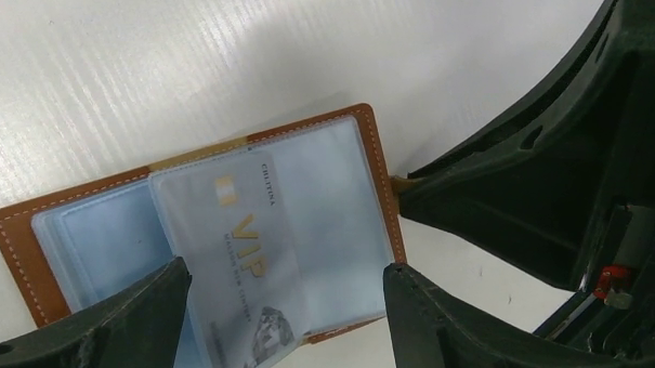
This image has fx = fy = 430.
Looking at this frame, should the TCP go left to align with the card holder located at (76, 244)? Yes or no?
yes
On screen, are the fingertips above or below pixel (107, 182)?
below
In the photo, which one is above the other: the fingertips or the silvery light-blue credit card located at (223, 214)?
the silvery light-blue credit card located at (223, 214)
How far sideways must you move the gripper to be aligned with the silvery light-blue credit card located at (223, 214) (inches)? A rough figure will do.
left 1
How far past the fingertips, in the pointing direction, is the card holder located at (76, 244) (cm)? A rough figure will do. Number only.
1
